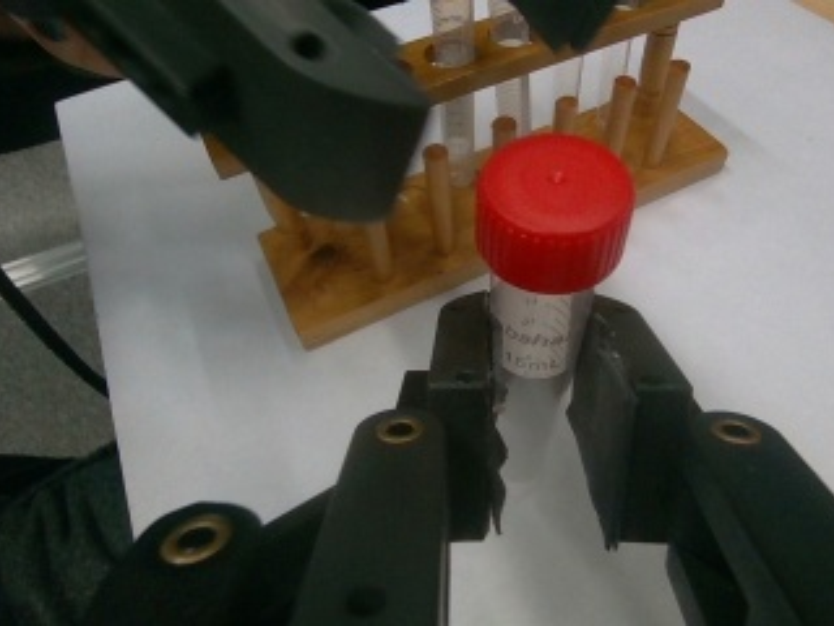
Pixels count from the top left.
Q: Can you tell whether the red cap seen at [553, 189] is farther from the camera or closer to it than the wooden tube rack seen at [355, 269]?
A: closer
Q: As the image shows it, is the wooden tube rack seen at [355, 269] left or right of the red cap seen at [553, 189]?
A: left
